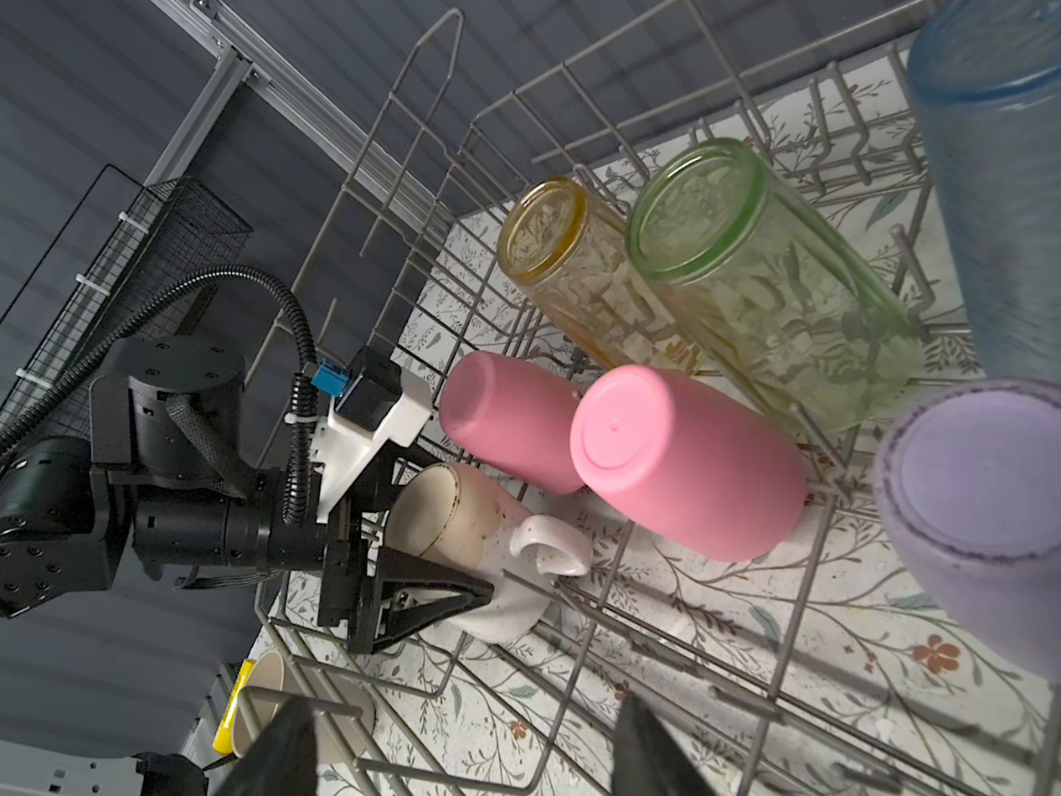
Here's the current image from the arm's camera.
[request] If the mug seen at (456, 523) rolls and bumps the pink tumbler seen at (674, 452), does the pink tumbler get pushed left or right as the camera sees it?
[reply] Right
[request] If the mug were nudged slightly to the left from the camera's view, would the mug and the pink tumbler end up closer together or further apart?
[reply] Further apart
